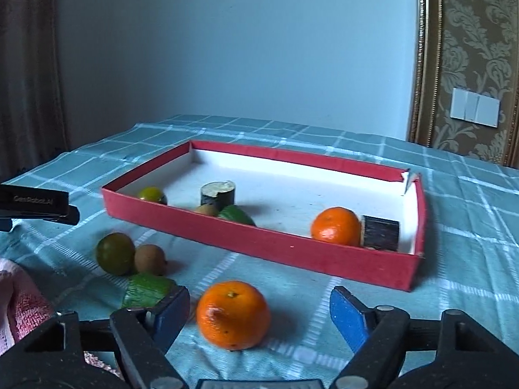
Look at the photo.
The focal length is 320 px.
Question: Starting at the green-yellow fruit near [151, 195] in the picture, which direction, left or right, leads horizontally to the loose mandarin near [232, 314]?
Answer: right

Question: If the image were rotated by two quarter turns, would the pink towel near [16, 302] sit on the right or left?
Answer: right

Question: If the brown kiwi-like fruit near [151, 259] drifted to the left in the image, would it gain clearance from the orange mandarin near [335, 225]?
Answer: yes

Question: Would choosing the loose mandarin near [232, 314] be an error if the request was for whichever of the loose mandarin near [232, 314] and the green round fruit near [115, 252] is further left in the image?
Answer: yes

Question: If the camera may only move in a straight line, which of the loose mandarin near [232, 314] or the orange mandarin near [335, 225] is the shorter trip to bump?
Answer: the loose mandarin

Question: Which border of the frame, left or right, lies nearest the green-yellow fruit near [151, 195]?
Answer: left

